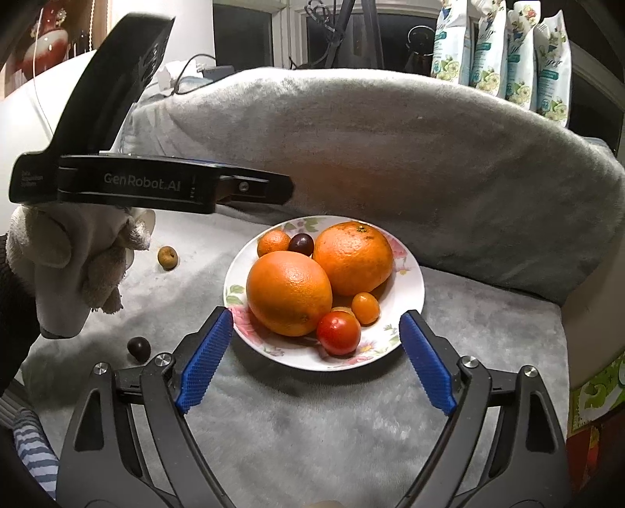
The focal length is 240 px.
Query: depth of the floral plate at (410, 274)
Result: Approximately 8.2in
Query: How much is the width of the red tomato at (338, 333)?
Result: Approximately 1.2in
Query: how far away is the large grey cushion at (391, 156) from the camera in this shot
Result: Approximately 7.8in
Query: From the dark fruit at (139, 349), how far is the small mandarin at (274, 242)?
Result: Approximately 6.6in
